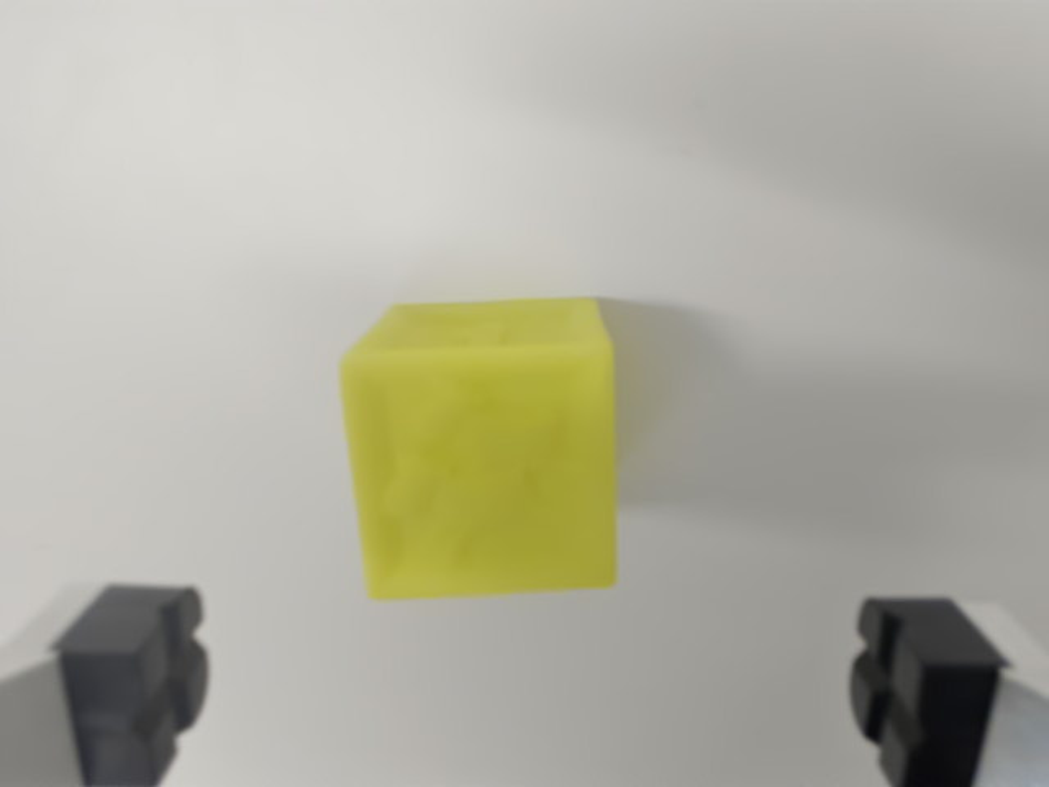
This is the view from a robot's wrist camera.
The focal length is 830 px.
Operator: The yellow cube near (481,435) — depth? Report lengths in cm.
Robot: 16.4 cm, roughly.
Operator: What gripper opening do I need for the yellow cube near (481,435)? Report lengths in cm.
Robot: Looks like 5.2 cm.
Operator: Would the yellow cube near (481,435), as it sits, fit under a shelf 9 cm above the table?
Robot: yes
